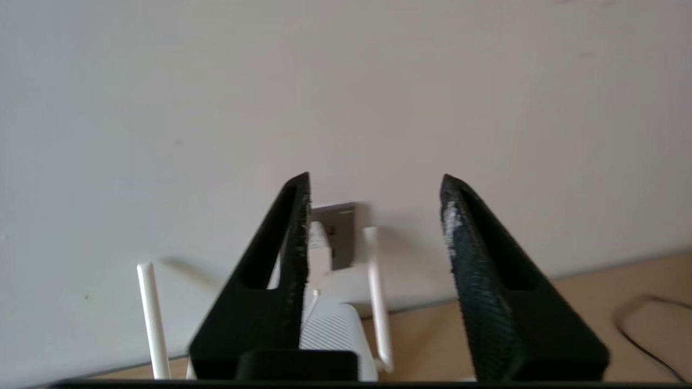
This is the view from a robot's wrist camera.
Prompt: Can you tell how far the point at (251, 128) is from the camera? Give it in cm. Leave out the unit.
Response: 33.9

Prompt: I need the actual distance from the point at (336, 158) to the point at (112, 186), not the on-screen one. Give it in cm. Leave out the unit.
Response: 22.0

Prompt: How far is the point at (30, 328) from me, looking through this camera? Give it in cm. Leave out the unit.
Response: 38.7

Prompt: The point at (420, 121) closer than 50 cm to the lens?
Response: yes

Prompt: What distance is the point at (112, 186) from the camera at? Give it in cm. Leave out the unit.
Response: 33.5

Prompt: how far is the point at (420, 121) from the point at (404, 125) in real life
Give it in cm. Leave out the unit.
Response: 1.8

